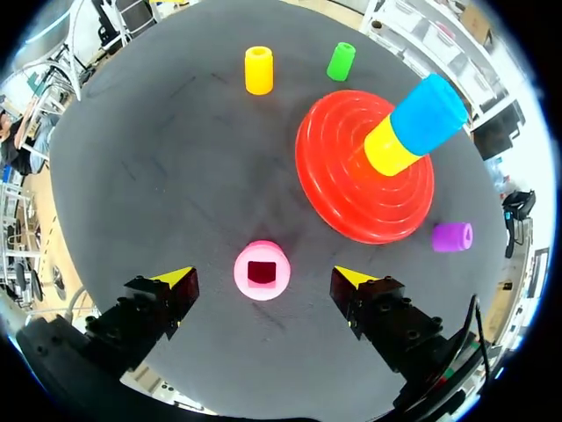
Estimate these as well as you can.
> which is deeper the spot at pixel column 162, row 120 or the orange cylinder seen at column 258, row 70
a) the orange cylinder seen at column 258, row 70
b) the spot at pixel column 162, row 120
b
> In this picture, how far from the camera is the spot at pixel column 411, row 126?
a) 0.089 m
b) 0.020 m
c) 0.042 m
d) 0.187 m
a
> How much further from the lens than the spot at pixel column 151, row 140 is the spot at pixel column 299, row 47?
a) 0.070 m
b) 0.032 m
b
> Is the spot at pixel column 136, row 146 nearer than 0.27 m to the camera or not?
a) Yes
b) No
a
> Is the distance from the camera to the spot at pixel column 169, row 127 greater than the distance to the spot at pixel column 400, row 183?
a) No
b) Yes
b
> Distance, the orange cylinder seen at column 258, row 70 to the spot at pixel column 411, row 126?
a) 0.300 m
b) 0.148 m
b
